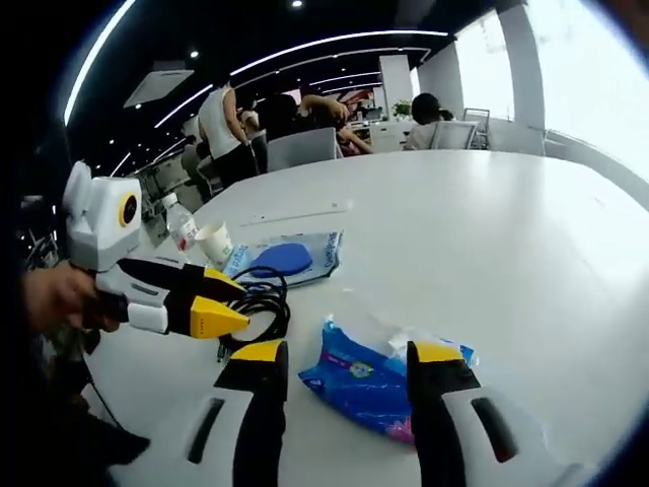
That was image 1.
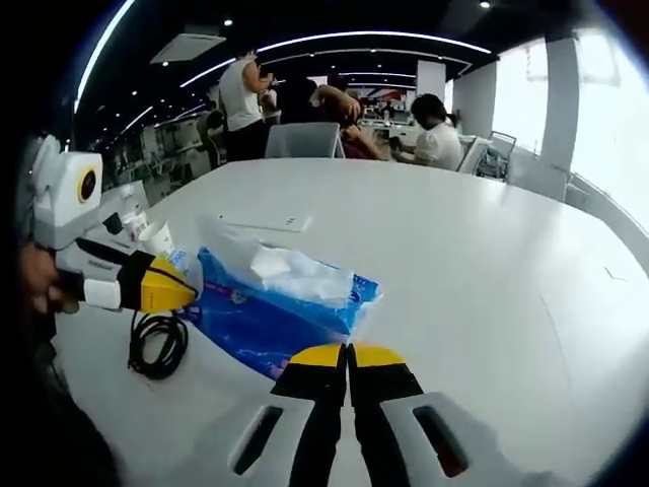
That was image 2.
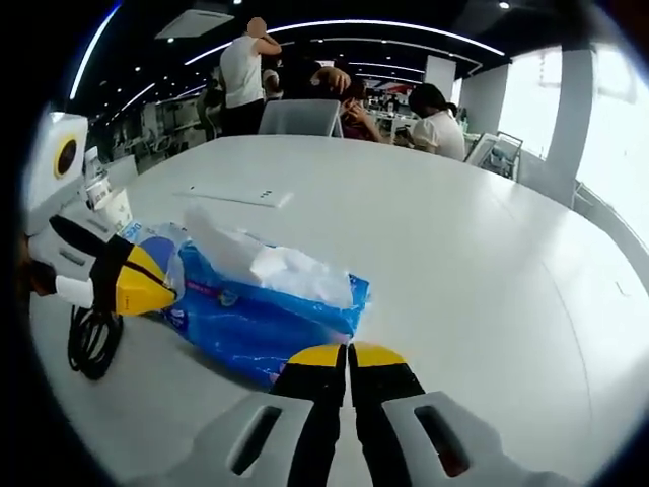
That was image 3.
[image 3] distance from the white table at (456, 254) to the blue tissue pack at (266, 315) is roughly 25.7cm
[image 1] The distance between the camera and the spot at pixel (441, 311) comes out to 23.2cm.
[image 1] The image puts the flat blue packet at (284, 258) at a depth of 35.9cm.
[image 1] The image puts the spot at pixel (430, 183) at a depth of 56.0cm.
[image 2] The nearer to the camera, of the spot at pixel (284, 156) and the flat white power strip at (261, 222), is the flat white power strip at (261, 222).
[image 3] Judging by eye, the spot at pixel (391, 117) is 238.7cm from the camera.
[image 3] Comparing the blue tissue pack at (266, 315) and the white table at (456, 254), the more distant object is the white table.
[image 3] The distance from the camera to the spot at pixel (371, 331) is 17.6cm.
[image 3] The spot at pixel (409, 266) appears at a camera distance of 24.5cm.
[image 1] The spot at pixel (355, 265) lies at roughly 33.1cm from the camera.
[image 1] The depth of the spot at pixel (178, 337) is 25.1cm.
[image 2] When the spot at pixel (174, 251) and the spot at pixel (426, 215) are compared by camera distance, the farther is the spot at pixel (426, 215).
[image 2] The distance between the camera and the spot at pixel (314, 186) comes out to 62.3cm.
